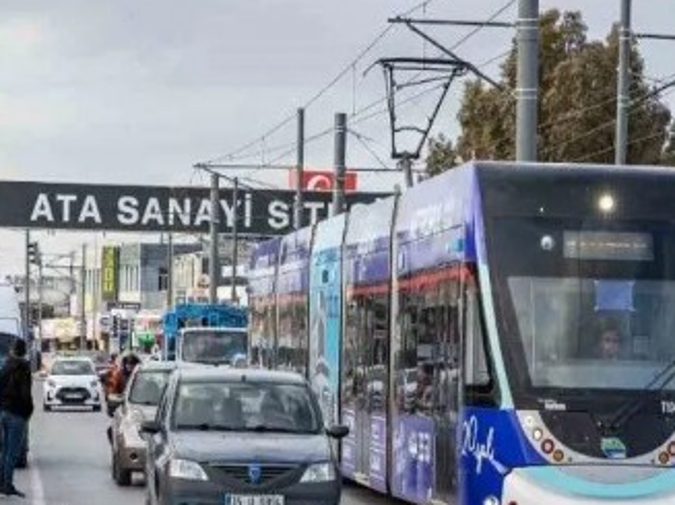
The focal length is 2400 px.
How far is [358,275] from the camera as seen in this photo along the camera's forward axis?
29.2 m

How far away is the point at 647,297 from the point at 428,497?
337cm

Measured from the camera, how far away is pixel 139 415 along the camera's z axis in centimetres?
2994

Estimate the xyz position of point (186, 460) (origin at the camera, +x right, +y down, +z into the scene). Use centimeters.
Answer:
(-129, 178, 2047)

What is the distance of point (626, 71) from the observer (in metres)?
36.1

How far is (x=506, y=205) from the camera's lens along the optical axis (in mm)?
21818

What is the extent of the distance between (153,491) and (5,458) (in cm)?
692

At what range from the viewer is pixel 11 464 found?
28200mm

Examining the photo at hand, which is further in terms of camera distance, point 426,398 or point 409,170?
point 409,170

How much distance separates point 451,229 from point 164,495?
415 cm

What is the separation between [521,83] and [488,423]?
10614 mm

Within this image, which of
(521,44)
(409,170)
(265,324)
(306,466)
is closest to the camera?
(306,466)

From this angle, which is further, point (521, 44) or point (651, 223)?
point (521, 44)

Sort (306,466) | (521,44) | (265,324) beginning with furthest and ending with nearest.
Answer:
(265,324)
(521,44)
(306,466)

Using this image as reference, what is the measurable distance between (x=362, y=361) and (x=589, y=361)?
7.26 meters

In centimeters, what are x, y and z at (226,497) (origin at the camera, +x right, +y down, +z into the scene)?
(-95, 208, 2034)

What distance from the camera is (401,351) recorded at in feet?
83.5

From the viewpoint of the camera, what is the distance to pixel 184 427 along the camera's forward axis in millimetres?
21597

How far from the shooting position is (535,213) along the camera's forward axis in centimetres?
2180

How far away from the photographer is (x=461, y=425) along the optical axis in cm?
2175

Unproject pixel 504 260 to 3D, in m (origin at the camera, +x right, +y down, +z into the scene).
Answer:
(1.51, 0.07, 21.59)

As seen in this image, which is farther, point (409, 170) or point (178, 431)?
point (409, 170)

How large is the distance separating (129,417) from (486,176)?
32.4ft
